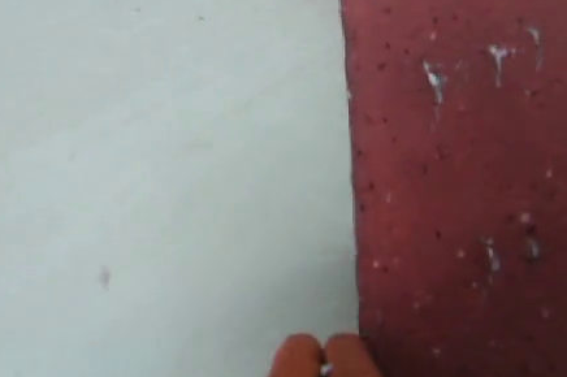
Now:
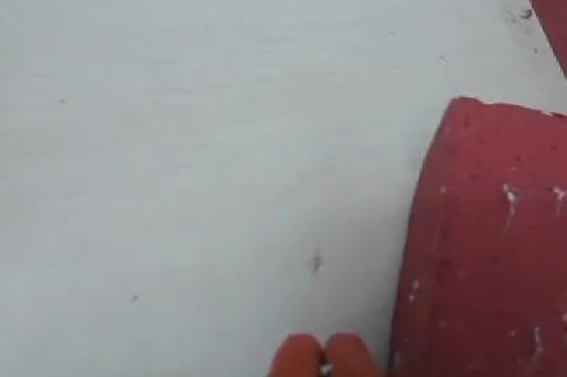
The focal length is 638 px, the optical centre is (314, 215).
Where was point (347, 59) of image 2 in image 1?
[99, 58]
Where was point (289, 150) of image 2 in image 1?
[52, 176]
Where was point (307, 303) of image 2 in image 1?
[99, 323]
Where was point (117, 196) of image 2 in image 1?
out of view
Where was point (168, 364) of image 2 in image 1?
out of view
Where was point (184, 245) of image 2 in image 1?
out of view
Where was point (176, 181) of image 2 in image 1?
out of view
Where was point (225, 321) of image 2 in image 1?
[17, 367]
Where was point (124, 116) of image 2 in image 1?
out of view
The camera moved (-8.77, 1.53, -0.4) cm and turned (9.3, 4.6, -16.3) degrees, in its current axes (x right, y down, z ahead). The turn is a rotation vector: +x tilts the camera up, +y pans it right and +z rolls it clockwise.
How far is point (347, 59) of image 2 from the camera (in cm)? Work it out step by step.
Match in image 1: (99, 58)
Lens distortion: small
With the camera's turn undone = (99, 58) rotated by (-9.3, -4.6, 16.3) degrees = (88, 100)
Shift in x = 88 - 347 = -259 px
Pixels from centre = 88 - 314 = -226 px
Depth = (focal length · move right - pixels from centre · move ahead) / shift = (638 · (-8.77) - (-226) · (-0.4)) / (-259) = (-5595.26 - 90.4) / (-259) = -5685.66 / (-259) = 22.0 cm
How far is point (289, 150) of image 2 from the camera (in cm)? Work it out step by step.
Match in image 1: (52, 176)
Lens distortion: small
With the camera's turn undone = (52, 176) rotated by (-9.3, -4.6, 16.3) degrees = (0, 197)
Shift in x = 0 - 289 = -289 px
Pixels from centre = 0 - 314 = -314 px
Depth = (focal length · move right - pixels from centre · move ahead) / shift = (638 · (-8.77) - (-314) · (-0.4)) / (-289) = (-5595.26 - 125.6) / (-289) = -5720.86 / (-289) = 19.8 cm
